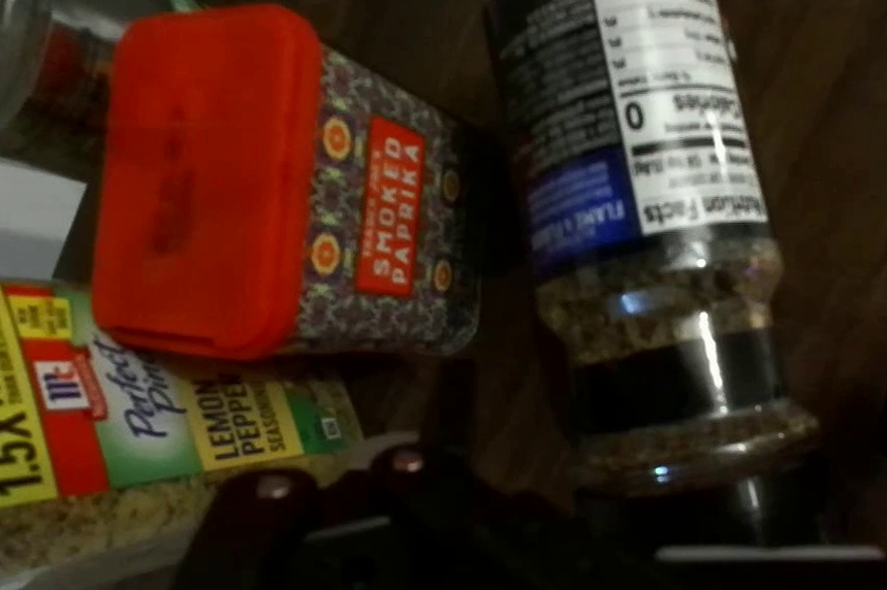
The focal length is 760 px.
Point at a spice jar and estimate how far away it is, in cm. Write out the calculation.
Pixel: (656, 259)
Edges: (530, 233), (759, 184)
Apparent span = sqrt((759 - 530)^2 + (233 - 184)^2) = 234 px
Physical span ≈ 4.5 cm
Distance from the camera = focal length * physical span / apparent span = 760 * 4.5 / 234 = 14.6 cm
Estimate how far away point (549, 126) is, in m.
0.15
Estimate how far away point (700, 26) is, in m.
0.14
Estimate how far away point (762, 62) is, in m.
0.18
